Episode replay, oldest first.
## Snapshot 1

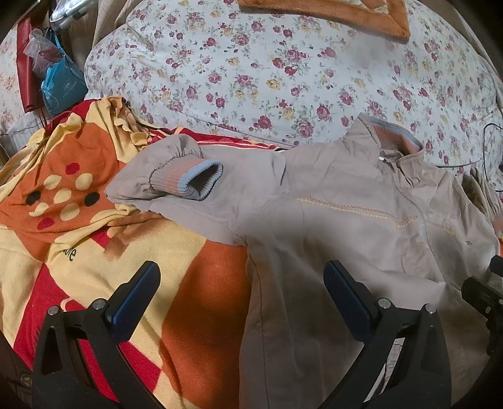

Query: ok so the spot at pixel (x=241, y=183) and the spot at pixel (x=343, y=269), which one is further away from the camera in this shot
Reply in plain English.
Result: That's the spot at pixel (x=241, y=183).
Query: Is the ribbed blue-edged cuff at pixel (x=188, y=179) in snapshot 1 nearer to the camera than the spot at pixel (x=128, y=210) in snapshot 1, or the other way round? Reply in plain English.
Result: The ribbed blue-edged cuff at pixel (x=188, y=179) in snapshot 1 is closer.
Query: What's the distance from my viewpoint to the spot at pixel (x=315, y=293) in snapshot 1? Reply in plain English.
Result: 11.3 cm, roughly.
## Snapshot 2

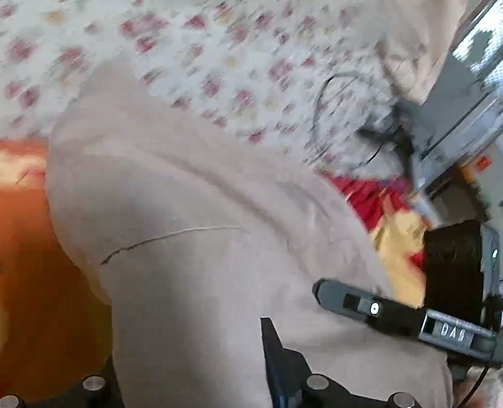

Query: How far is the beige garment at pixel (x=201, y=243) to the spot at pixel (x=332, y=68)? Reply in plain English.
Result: That's roughly 58.3 cm.
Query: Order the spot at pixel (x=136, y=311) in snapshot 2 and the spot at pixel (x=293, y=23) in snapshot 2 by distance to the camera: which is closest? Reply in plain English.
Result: Closer: the spot at pixel (x=136, y=311) in snapshot 2
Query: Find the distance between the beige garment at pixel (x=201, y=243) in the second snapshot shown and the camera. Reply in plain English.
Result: 10.0 cm or so.
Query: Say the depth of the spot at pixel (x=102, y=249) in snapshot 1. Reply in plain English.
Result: Looks like 17.9 cm.
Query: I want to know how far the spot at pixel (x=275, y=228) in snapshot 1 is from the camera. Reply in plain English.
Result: Close to 14.2 cm.
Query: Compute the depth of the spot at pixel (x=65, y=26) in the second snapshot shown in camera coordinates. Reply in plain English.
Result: 23.9 cm or so.
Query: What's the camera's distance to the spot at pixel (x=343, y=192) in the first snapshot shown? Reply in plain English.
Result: The camera is 19.1 cm from the spot at pixel (x=343, y=192) in the first snapshot shown.
